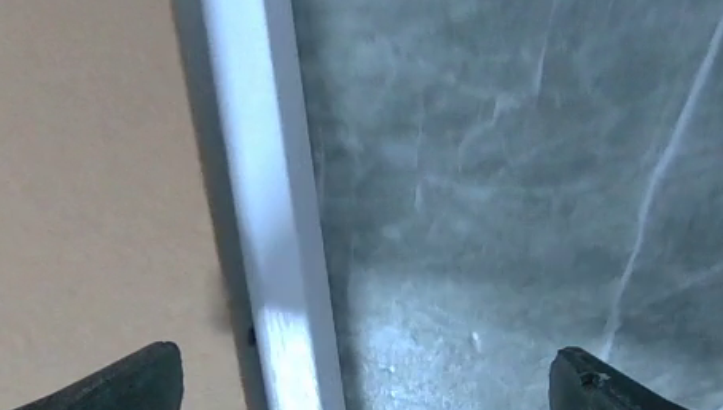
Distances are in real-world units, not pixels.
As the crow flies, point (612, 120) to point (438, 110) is 4 cm.
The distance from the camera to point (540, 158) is 15 cm.
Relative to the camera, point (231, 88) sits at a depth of 16 cm.
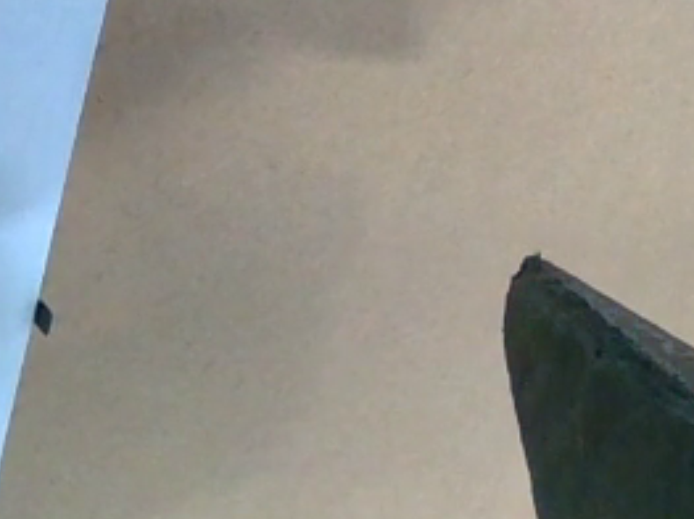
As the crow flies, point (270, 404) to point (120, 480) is 3 cm.
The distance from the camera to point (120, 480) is 20 cm.
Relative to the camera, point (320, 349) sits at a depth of 21 cm.
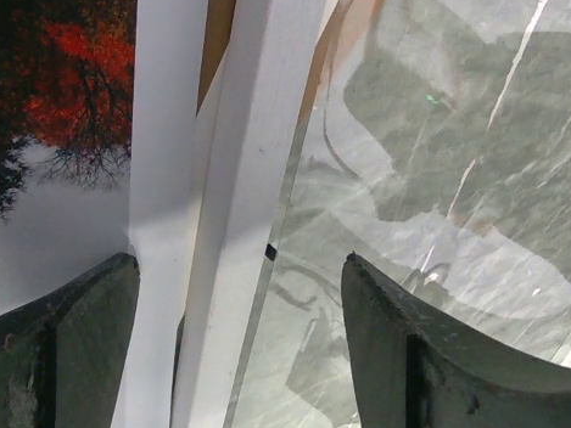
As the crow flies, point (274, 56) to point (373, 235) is 10 cm.
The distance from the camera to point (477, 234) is 25 cm.
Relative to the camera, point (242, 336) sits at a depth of 17 cm.
